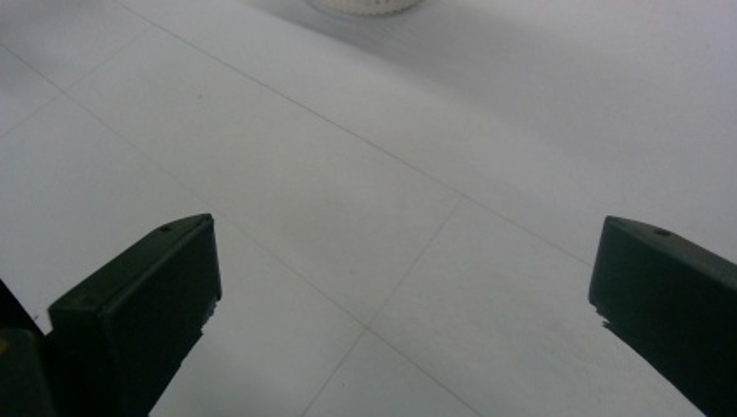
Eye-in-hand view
How far from the camera would you say point 419,174 is, in metres? Digits only.
0.230
From where the camera stands, is point 496,240 or point 148,63 closer?
point 496,240
Tell me the distance from the viewpoint to point 141,82. I need it in metres. Digits only.
0.293
hey which is further back, point 414,393 or point 532,176
point 532,176
Quick sanity check: point 511,152 more than 0.13m out from the camera?
Yes
Point 148,63 to point 532,176, how far, in metres? Digits only.
0.302
Between point 511,152 and point 414,393, how far is it, in metres? Digits only.
0.149
